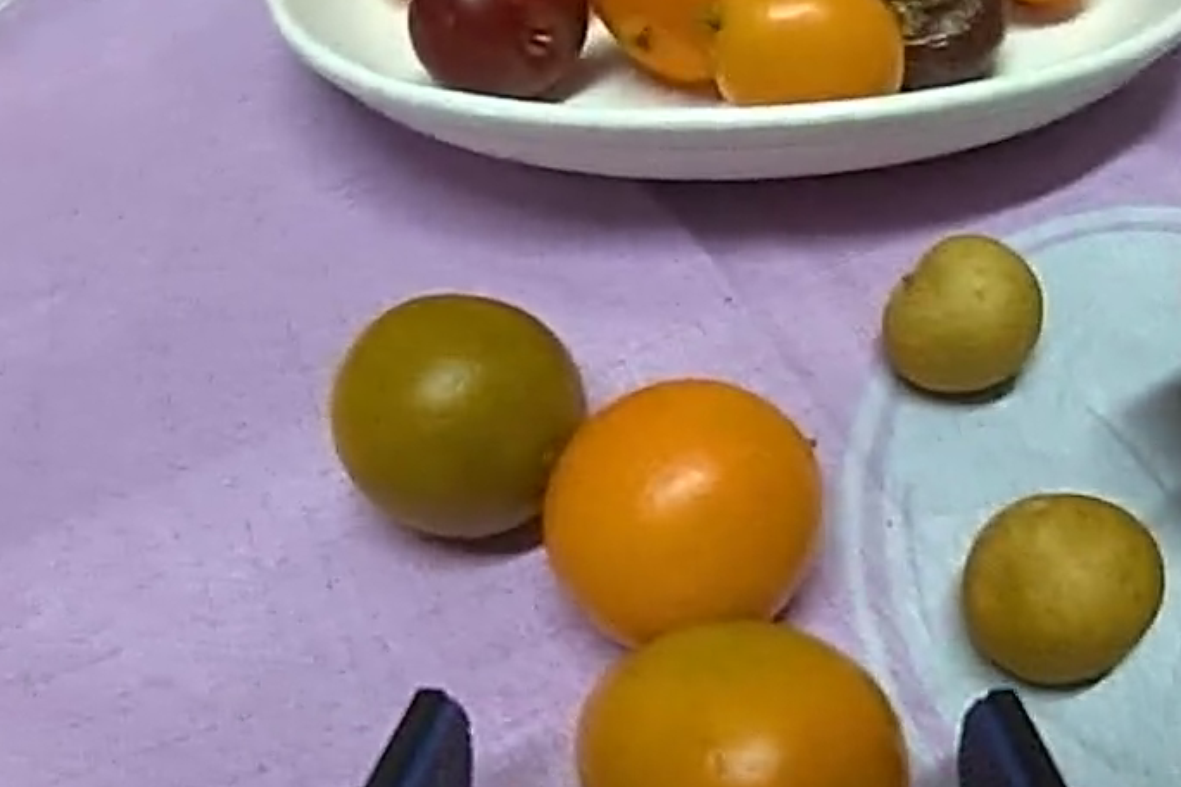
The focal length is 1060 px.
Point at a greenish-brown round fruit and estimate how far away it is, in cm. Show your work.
Position in the image: (458, 416)
Opposite edges: (401, 526), (502, 302)
Size in the image = sqrt((502 - 401)^2 + (526 - 302)^2) = 246 px
Physical size ≈ 3.6 cm
Distance = focal length * physical size / size in the image = 1060 * 3.6 / 246 = 15.5 cm
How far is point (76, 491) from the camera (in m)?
0.173
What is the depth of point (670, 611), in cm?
13.2
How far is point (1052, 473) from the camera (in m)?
0.167
